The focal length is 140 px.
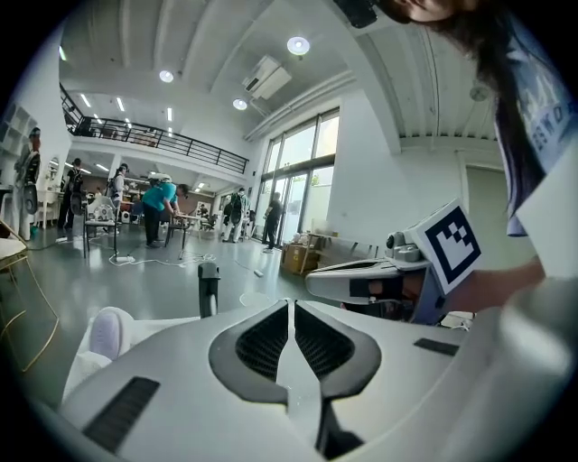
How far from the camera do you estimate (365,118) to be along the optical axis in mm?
2172

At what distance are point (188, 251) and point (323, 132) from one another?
14.577 ft

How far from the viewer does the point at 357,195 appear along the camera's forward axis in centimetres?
233.6

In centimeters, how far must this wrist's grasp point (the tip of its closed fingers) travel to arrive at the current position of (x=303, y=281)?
200.2

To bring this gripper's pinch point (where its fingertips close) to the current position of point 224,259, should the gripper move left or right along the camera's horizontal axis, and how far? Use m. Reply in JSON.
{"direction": "left", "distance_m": 1.180}

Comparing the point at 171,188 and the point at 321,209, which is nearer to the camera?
the point at 171,188

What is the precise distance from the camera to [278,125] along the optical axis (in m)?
4.400

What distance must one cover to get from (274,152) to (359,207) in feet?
13.827

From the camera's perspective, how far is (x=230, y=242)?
12.688 ft

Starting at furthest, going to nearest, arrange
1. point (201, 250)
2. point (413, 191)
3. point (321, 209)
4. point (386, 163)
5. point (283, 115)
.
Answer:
point (283, 115), point (321, 209), point (201, 250), point (386, 163), point (413, 191)

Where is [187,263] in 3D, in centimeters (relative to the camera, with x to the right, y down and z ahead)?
(-146.0, 44.3, 164.4)

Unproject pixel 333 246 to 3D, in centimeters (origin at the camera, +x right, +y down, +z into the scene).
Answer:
(79.2, 25.9, 244.3)

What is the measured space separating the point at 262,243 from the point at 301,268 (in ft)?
8.514

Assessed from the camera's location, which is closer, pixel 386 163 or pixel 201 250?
pixel 386 163

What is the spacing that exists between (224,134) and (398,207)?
265.99 inches

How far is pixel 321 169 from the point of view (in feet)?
10.859

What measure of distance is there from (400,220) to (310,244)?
155.6 cm

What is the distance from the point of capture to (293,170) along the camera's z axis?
3.892 meters

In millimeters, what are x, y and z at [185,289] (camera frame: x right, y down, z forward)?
(-1026, 553, 1088)

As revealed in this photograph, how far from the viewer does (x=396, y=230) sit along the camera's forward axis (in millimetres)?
1835

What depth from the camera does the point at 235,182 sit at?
5.458m

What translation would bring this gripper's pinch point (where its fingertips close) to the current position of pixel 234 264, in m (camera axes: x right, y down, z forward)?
(-0.932, 0.476, 2.013)

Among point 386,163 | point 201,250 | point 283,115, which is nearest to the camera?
point 386,163

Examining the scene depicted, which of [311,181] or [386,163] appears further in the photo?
[311,181]

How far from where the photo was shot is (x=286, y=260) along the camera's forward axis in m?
2.418

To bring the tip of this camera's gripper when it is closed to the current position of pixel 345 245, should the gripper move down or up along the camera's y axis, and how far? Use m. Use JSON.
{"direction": "down", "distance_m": 0.178}

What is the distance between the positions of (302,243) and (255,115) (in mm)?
6070
